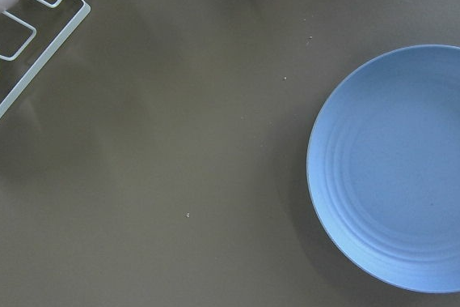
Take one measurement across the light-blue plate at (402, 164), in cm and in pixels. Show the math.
Physical size ≈ 21.4 cm
Edges: (390, 52), (390, 283)
Size in the image = 283 − 52 = 231 px
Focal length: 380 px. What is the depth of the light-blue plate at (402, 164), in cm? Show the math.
Depth = focal length × physical size ÷ size in the image = 380 × 21.4 ÷ 231 = 35.2 cm
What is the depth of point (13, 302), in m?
0.401
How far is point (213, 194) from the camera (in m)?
0.387
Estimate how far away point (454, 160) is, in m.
0.362
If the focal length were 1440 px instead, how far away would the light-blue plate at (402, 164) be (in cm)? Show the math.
Depth = focal length × physical size ÷ size in the image = 1440 × 21.4 ÷ 231 = 133.4 cm
